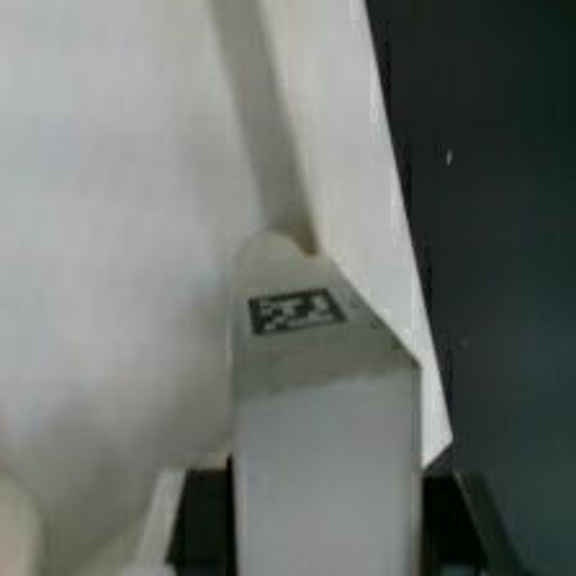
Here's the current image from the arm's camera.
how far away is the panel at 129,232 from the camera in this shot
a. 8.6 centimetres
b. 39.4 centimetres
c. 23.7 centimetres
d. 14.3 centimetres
d
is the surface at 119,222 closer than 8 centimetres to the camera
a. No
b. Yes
a
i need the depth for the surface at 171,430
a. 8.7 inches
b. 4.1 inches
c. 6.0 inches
c
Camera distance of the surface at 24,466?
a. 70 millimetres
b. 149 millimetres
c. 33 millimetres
b
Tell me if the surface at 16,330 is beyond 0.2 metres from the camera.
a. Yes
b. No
b
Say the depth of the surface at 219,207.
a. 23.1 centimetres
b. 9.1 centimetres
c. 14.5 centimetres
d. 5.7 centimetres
c
